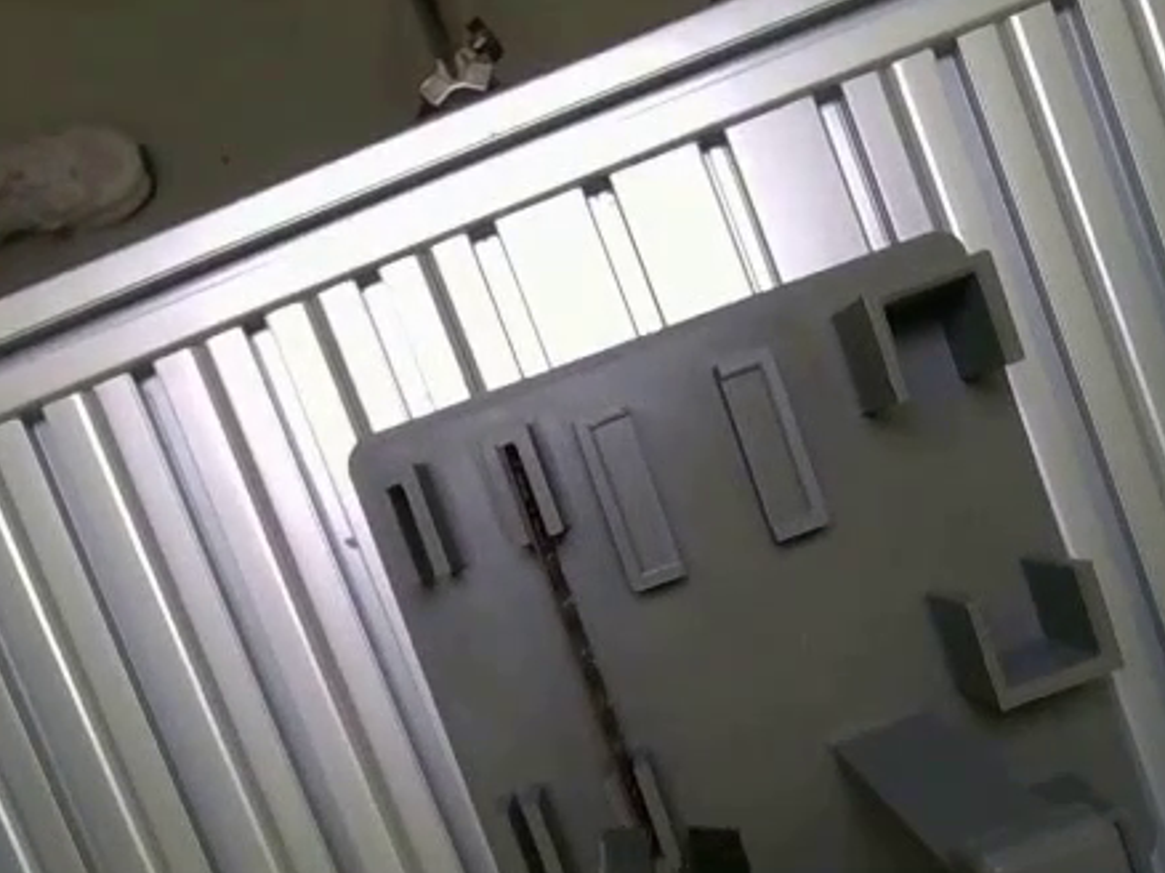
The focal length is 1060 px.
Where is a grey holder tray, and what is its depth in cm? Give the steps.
Position in the image: (785, 491)
Edges: (470, 789), (1088, 573)
Size in pixels = √((1088 − 470)² + (789 − 573)²) = 655 px
True size ≈ 19.9 cm
Distance = focal length × true size ÷ size in pixels = 1060 × 19.9 ÷ 655 = 32.2 cm
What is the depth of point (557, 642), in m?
0.34
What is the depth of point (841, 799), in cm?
34.0
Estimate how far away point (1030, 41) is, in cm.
32.9
